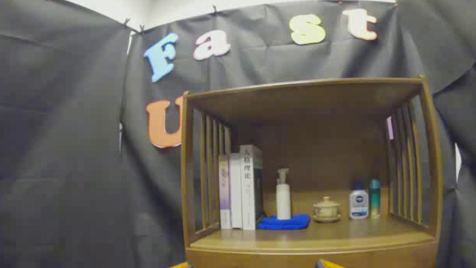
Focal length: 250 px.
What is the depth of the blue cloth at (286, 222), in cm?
89.2
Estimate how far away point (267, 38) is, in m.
1.284
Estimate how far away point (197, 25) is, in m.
1.422
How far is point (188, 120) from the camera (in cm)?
61.4
